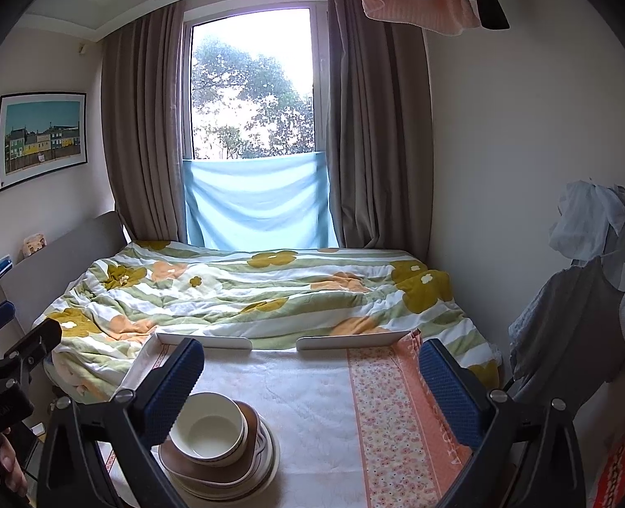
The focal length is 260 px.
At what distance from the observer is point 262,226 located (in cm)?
169.4

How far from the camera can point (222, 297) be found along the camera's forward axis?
105.5cm

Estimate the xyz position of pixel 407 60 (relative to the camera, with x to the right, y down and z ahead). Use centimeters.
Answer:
(58.0, -119.9, 114.1)

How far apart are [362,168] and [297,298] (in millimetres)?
908

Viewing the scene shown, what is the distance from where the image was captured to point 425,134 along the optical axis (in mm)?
1333

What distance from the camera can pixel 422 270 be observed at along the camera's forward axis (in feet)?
3.924

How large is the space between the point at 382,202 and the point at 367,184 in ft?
0.478

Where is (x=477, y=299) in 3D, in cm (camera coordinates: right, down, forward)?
(78.3, 20.3, 100.5)

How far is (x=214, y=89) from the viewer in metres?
1.482

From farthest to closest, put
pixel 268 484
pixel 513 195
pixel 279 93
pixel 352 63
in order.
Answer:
pixel 279 93 → pixel 352 63 → pixel 513 195 → pixel 268 484

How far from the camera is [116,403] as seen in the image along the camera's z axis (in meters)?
0.058

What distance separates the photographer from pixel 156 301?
1021 mm

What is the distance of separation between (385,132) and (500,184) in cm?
77.1

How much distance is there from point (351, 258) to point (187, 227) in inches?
46.51

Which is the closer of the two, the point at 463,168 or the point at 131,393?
the point at 131,393

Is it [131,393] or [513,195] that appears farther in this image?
[513,195]

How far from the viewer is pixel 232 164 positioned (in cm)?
158.1

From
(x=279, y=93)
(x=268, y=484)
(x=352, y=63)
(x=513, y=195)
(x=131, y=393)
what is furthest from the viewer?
(x=279, y=93)

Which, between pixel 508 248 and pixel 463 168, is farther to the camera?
pixel 463 168

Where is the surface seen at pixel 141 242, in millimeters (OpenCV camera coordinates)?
(-1179, -98, 1472)

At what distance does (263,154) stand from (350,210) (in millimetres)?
718

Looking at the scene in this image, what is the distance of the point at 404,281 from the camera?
1039mm

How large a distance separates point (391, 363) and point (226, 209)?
1478mm
